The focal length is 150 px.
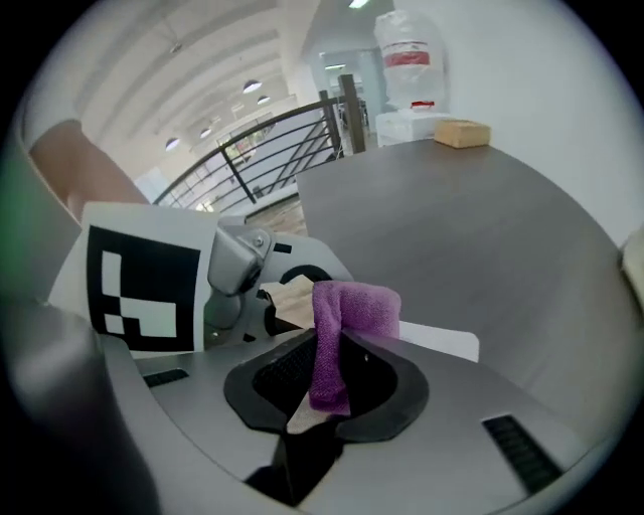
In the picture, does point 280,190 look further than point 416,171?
Yes

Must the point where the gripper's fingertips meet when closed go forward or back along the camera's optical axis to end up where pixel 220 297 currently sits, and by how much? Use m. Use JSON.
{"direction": "back", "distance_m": 0.034}

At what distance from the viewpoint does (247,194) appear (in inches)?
88.83

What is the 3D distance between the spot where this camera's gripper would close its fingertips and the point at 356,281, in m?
0.09

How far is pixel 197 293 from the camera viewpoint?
54 millimetres

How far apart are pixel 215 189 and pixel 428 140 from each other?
2942 mm

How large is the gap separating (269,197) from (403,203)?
2534 millimetres

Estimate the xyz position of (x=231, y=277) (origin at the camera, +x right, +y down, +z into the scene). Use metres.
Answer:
(-0.044, 0.010, 0.062)

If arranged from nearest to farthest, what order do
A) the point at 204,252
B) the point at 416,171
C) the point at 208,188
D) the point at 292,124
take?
the point at 204,252, the point at 416,171, the point at 292,124, the point at 208,188

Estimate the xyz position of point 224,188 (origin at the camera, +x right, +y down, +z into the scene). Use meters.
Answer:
(-1.755, -1.124, 2.156)

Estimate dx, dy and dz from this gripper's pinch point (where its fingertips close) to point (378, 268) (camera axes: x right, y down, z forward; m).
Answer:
(0.072, -0.036, 0.083)

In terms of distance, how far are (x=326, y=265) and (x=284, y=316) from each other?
112.2 centimetres

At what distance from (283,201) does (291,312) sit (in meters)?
1.81

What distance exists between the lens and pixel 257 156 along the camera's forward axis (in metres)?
1.99

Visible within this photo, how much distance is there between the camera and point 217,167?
189.8cm

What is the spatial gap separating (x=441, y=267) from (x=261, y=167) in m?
2.73

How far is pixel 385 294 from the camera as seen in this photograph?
4.43 inches

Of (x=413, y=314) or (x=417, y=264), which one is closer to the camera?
(x=413, y=314)

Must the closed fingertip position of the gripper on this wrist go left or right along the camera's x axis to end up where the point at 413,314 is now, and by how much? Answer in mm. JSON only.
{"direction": "right", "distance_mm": 97}

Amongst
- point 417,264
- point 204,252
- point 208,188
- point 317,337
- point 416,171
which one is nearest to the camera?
point 204,252

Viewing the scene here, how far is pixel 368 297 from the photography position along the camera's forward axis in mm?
109

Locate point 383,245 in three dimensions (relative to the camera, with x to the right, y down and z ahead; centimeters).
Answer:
(7.9, -1.3, 20.9)

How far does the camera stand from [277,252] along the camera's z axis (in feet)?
0.34

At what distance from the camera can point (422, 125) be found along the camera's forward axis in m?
0.43

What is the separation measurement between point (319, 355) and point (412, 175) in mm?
392

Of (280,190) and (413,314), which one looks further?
(280,190)

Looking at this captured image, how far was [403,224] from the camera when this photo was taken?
22.4 centimetres
